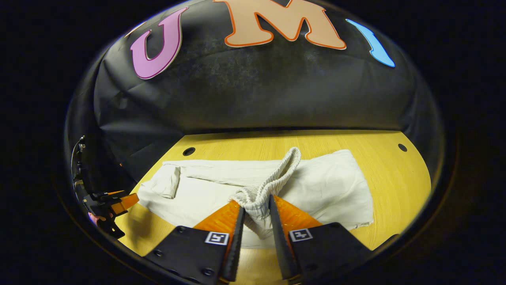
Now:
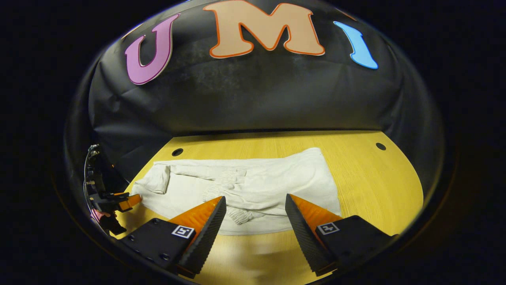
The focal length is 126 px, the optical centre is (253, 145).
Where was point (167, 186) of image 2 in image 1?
[176, 189]
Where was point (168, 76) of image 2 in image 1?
[177, 69]
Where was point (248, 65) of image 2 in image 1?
[268, 56]
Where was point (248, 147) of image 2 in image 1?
[268, 147]
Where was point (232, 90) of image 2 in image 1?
[251, 83]
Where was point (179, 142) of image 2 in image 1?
[191, 140]
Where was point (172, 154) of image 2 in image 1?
[183, 154]
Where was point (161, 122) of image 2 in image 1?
[171, 120]
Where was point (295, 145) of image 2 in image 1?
[319, 145]
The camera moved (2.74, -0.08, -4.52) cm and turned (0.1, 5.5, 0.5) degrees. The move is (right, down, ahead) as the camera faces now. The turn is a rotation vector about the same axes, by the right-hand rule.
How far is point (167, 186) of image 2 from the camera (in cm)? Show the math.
Same point in image 1: (176, 189)
Lens distortion: too large to triangulate
Estimated depth ≈ 34.6 cm
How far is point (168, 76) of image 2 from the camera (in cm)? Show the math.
Same point in image 1: (177, 69)
Lens distortion: too large to triangulate
Estimated depth ≈ 28.6 cm
